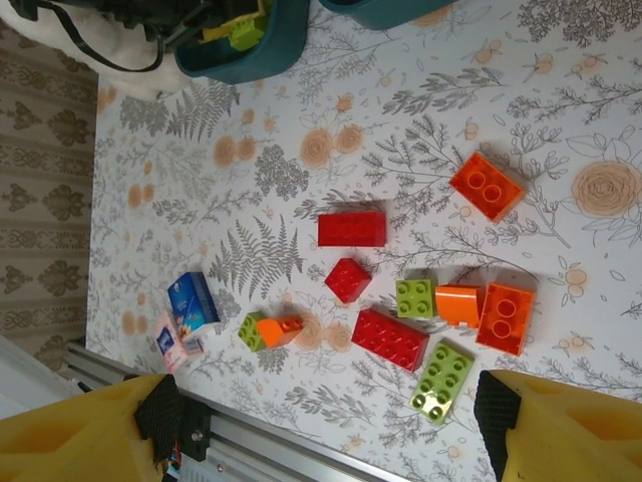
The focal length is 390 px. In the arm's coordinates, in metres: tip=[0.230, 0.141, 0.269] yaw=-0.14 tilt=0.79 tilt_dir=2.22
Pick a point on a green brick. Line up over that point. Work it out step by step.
Green brick: at (448, 366)
Going straight down, the gripper lands at: (513, 309)
Error right in the image ≈ -0.055 m
Error up in the image ≈ -0.049 m
Image right, in the arm's axes = (cos(yaw), sin(yaw)) = (cos(-0.14), sin(-0.14)) = (0.990, -0.140)
Image up, in the arm's axes = (-sin(yaw), cos(yaw)) = (0.140, 0.990)
Move = error right × image right + error up × image up = -0.055 × (0.990, -0.140) + (-0.049) × (0.140, 0.990) = (-0.061, -0.041) m
New position = tip + move = (0.230, 0.141) + (-0.061, -0.041) = (0.169, 0.100) m
Length of the move = √((-0.061)² + (-0.041)²) = 0.073 m
Already lined up (within 0.02 m)? 0.073 ≥ 0.02, so no
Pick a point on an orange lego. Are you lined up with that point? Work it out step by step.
Orange lego: at (487, 188)
Going straight down, the gripper lands at: (513, 309)
Error right in the image ≈ -0.014 m
Error up in the image ≈ 0.091 m
Image right, in the arm's axes = (cos(yaw), sin(yaw)) = (cos(-0.14), sin(-0.14)) = (0.990, -0.140)
Image up, in the arm's axes = (-sin(yaw), cos(yaw)) = (0.140, 0.990)
Move = error right × image right + error up × image up = -0.014 × (0.990, -0.140) + 0.091 × (0.140, 0.990) = (-0.001, 0.092) m
New position = tip + move = (0.230, 0.141) + (-0.001, 0.092) = (0.229, 0.233) m
Length of the move = √((-0.001)² + 0.092²) = 0.092 m
Lined up (within 0.02 m)? 0.092 ≥ 0.02, so no
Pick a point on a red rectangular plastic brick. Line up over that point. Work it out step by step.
Red rectangular plastic brick: at (379, 333)
Going straight down, the gripper lands at: (513, 309)
Error right in the image ≈ -0.111 m
Error up in the image ≈ -0.025 m
Image right, in the arm's axes = (cos(yaw), sin(yaw)) = (cos(-0.14), sin(-0.14)) = (0.990, -0.140)
Image up, in the arm's axes = (-sin(yaw), cos(yaw)) = (0.140, 0.990)
Move = error right × image right + error up × image up = -0.111 × (0.990, -0.140) + (-0.025) × (0.140, 0.990) = (-0.113, -0.009) m
New position = tip + move = (0.230, 0.141) + (-0.113, -0.009) = (0.117, 0.132) m
Length of the move = √((-0.113)² + (-0.009)²) = 0.113 m
Already lined up (within 0.02 m)? 0.113 ≥ 0.02, so no
